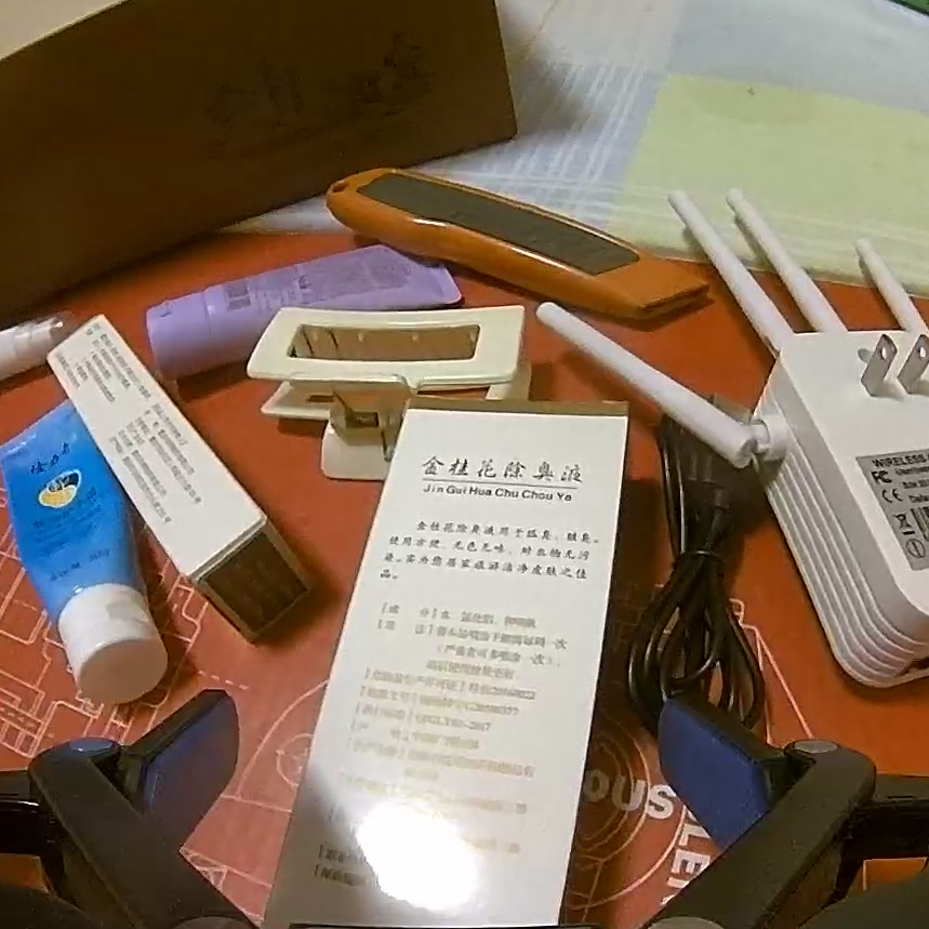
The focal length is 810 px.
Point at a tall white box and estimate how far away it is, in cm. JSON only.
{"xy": [488, 628], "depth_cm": 17.4}
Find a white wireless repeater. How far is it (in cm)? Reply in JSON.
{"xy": [899, 499], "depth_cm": 16.2}
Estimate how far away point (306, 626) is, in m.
0.225
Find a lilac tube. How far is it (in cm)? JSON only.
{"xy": [297, 291], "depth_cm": 27.3}
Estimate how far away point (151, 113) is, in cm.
27.6
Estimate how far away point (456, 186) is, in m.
0.290
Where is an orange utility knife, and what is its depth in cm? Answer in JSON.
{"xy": [515, 244], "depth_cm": 26.6}
